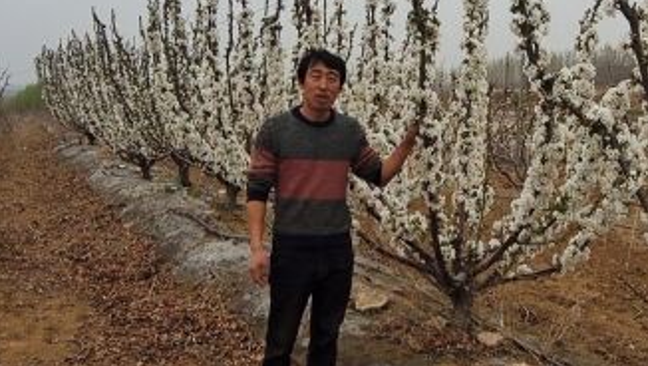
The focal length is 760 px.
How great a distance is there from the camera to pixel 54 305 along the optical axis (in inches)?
345

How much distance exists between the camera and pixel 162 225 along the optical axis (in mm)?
11110

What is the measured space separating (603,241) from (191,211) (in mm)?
5875

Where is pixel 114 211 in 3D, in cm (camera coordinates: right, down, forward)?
(-364, 49, 1378)

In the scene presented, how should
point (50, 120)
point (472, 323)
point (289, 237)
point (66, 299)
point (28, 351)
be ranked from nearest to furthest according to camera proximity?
point (289, 237) → point (472, 323) → point (28, 351) → point (66, 299) → point (50, 120)

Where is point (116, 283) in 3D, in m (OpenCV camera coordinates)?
(-2.44, 1.18, 9.36)

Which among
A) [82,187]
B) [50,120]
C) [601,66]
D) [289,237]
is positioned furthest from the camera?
[50,120]

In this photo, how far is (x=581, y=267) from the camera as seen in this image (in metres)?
9.05

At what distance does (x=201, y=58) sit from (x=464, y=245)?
7.84 meters

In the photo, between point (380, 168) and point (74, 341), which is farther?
point (74, 341)

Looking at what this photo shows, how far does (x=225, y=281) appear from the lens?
26.5 feet

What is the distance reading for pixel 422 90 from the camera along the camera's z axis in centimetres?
516

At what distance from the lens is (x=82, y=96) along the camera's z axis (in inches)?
953

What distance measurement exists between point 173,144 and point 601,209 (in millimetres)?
9684

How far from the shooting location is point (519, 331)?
6.45 metres

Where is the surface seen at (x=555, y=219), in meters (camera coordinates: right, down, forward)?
(1.64, 0.26, 5.21)

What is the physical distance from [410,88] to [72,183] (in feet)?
49.1

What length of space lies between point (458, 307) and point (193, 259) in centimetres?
408

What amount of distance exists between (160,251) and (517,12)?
6.97m

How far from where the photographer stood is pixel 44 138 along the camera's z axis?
3696 cm

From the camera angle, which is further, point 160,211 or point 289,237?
point 160,211

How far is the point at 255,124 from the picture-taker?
386 inches

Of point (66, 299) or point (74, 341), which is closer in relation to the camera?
point (74, 341)
